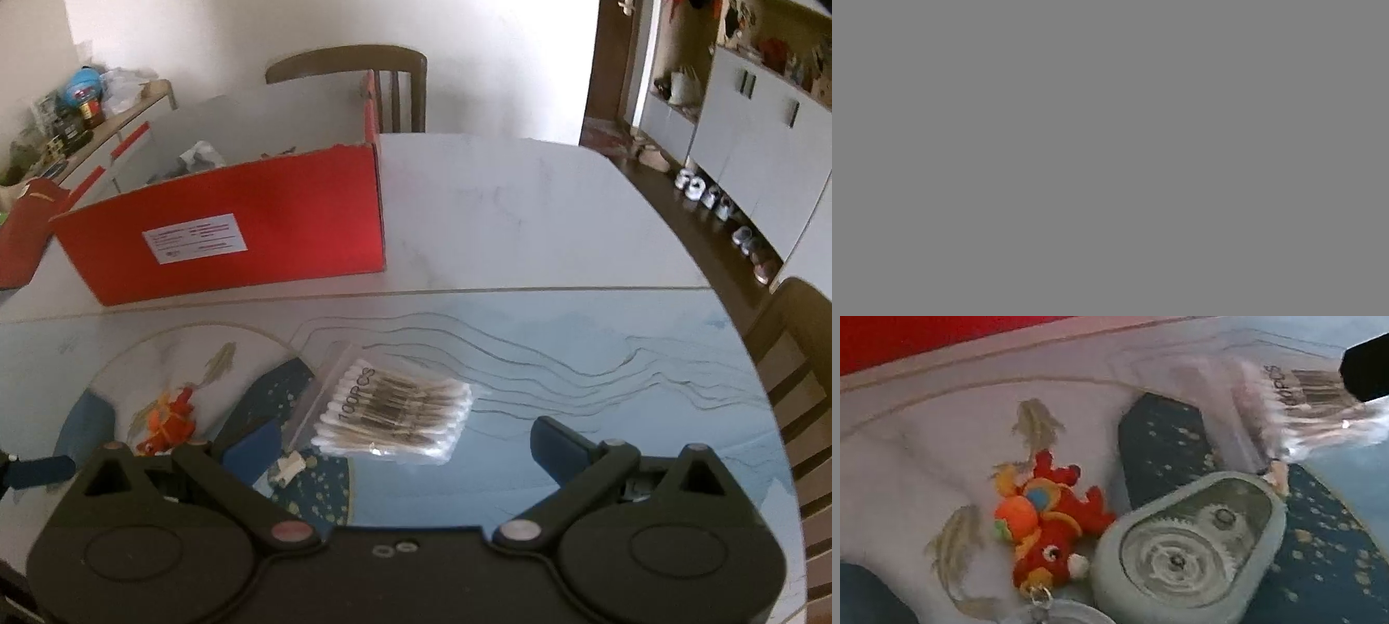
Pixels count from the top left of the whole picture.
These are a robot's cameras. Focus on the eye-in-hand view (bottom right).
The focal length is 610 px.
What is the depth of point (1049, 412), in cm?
26.0
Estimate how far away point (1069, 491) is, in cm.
20.9
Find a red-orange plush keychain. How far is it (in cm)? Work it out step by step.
Pixel: (1050, 515)
Opposite edges: (999, 539), (1104, 499)
Apparent size = sqrt((1104 - 999)^2 + (539 - 499)^2) = 112 px
Physical size ≈ 3.9 cm
Depth = focal length * physical size / apparent size = 610 * 3.9 / 112 = 21.2 cm
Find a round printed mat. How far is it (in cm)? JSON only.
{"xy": [1327, 595], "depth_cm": 20.6}
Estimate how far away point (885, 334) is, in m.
0.262
